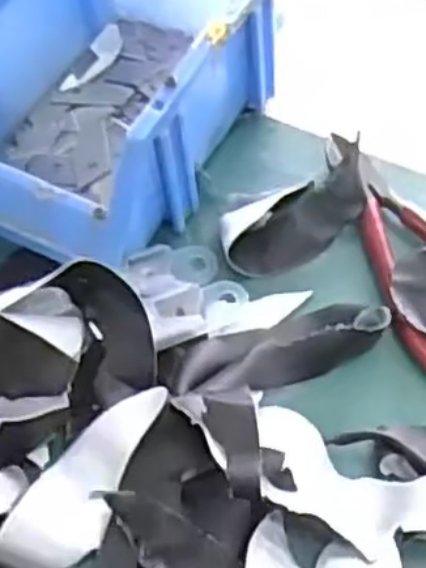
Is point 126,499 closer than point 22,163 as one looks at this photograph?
Yes

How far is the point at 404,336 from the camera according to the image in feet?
1.258

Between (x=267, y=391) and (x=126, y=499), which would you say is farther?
(x=267, y=391)

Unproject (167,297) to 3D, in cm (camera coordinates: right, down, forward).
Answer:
(-2.0, 0.6, 38.8)

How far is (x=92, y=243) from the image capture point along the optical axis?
384mm

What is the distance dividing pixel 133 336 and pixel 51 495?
0.246 feet

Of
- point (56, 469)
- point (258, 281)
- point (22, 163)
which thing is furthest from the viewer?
point (22, 163)

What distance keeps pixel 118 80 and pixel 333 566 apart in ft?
0.949

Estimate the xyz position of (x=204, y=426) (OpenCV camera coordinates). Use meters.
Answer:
(-0.003, 0.055, 0.332)

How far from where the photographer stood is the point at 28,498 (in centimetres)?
34.0

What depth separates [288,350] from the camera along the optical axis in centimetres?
37.2

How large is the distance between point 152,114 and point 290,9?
20.4 cm

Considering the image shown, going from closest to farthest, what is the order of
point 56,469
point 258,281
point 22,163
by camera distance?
point 56,469, point 258,281, point 22,163

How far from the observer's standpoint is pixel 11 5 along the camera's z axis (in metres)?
0.438

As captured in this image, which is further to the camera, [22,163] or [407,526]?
[22,163]

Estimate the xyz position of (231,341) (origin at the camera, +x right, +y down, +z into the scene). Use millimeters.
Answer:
(8, 26, 383)

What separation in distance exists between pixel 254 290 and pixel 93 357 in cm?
8.7

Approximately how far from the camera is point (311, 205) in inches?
16.38

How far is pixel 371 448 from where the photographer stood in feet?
1.168

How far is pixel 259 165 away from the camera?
1.490 ft

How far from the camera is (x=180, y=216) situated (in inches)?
16.69

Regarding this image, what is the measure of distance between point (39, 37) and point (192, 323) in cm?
18.6
